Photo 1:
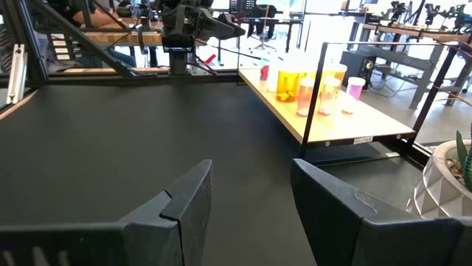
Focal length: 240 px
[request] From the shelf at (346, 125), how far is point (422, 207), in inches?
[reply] 9.2in
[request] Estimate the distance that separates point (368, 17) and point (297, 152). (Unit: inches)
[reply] 158.4in
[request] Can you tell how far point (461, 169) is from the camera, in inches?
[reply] 7.1in
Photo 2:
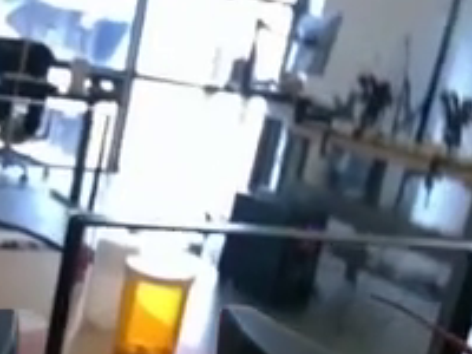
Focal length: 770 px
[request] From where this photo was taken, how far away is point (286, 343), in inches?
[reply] 3.7in
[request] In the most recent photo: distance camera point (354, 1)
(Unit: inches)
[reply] 200.0in
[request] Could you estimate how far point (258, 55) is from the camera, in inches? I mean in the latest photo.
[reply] 196.4in
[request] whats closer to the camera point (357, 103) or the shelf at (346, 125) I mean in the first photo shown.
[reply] The shelf at (346, 125)
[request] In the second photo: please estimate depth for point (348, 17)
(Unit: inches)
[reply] 199.5in
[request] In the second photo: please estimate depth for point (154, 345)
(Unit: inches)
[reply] 19.0in
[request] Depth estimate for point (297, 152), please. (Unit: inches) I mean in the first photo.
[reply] 15.7in
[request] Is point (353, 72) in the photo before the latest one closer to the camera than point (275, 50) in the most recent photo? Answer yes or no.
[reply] Yes
